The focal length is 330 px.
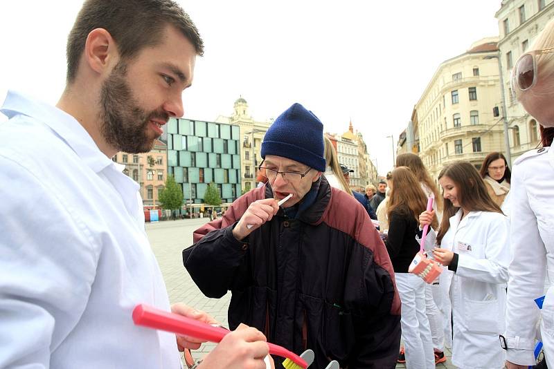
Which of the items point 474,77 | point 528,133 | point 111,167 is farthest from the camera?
point 474,77

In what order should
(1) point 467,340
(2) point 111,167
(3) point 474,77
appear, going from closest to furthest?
(2) point 111,167
(1) point 467,340
(3) point 474,77

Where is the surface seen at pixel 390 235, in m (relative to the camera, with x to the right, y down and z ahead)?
(1.23, 0.55, 3.56)

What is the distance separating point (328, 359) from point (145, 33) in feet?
5.58

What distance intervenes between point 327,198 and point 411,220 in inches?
80.7

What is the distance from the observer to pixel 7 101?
93 centimetres

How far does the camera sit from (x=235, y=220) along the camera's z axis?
203 centimetres

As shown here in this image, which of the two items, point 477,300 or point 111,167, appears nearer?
point 111,167

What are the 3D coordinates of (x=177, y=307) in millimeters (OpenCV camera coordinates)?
(-373, 464, 1234)

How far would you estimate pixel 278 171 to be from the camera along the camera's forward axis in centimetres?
196

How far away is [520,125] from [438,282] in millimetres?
34778

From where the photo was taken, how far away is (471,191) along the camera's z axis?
3.13 metres

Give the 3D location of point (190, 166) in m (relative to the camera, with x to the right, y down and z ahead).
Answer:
(-19.90, -4.20, 75.31)

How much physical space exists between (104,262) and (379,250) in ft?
4.67

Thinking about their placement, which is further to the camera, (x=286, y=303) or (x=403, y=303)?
(x=403, y=303)

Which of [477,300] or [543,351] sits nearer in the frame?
[543,351]

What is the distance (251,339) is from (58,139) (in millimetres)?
737

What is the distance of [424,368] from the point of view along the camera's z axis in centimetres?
340

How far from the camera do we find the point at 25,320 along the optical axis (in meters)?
0.63

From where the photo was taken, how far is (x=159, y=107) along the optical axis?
119cm

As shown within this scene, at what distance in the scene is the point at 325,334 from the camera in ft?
5.62

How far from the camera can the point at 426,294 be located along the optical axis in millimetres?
4164

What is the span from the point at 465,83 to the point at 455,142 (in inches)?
334
